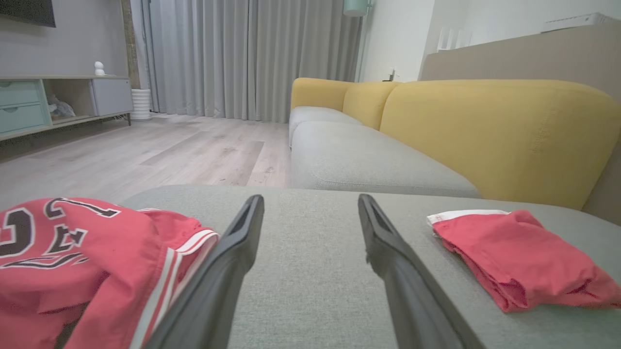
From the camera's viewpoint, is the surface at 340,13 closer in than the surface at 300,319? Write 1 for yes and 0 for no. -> 0
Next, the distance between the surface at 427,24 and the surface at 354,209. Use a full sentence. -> The estimated distance from the surface at 354,209 to the surface at 427,24 is 74.5 inches.
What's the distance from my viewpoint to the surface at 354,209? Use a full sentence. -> In this image, the depth of the surface at 354,209 is roughly 16.7 inches.
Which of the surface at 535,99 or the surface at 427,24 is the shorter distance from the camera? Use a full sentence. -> Comparing the surface at 535,99 with the surface at 427,24, the nearer to the camera is the surface at 535,99.
